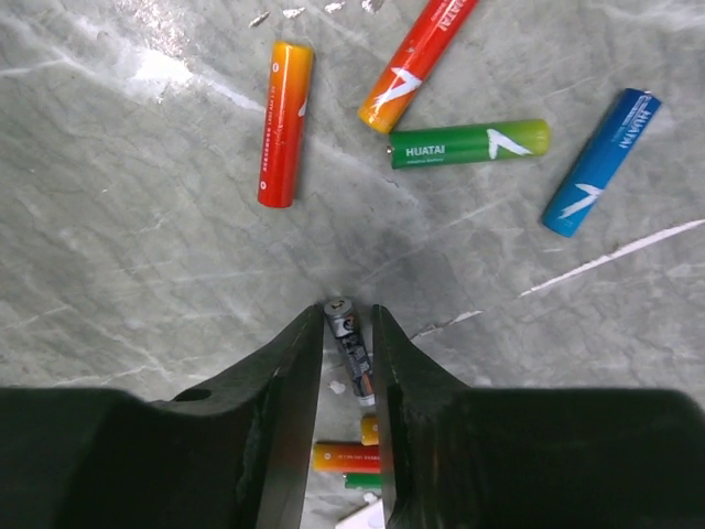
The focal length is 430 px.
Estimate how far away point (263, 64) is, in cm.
11.5
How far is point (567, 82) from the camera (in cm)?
11.8
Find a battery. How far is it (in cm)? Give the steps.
Position in the image: (620, 131)
Edge pixels: (583, 150), (615, 171)
Size in the image = √((615 - 583)² + (171 - 150)²) = 38 px
True size ≈ 1.1 cm
Depth = focal length × true size / size in the image = 430 × 1.1 / 38 = 12.4 cm
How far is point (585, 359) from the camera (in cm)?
16.4
